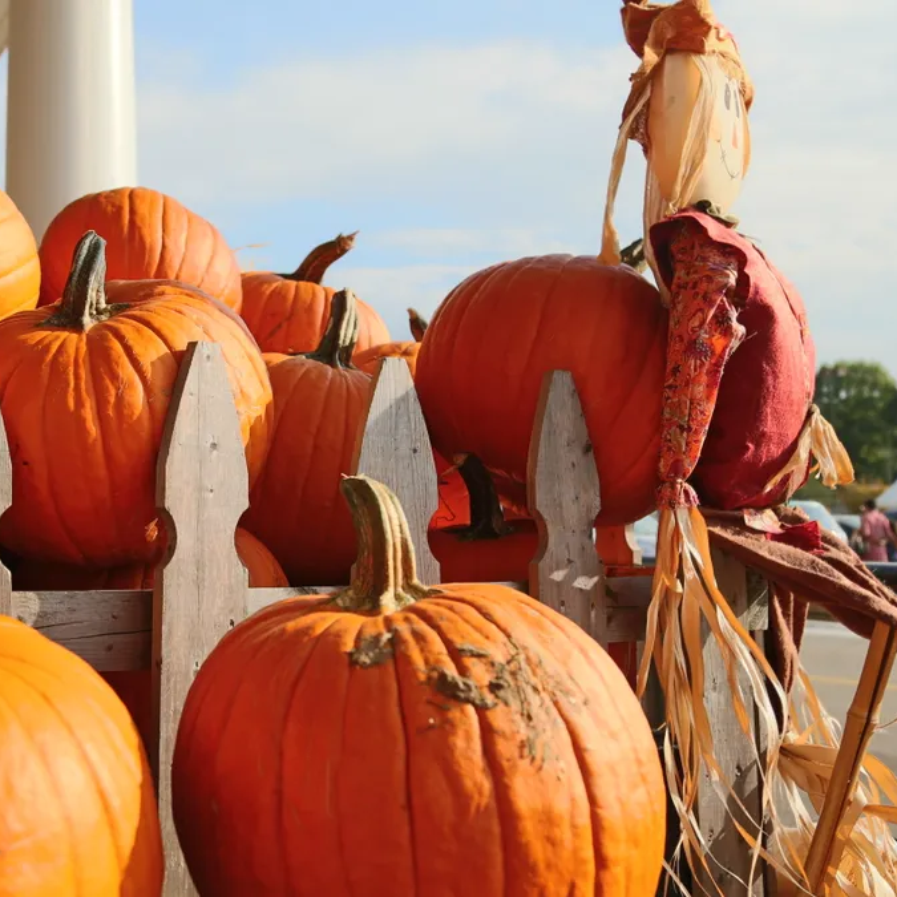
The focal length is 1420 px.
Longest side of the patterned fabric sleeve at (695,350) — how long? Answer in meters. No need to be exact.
~0.24 m
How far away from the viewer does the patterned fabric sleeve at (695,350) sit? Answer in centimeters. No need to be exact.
~122 cm
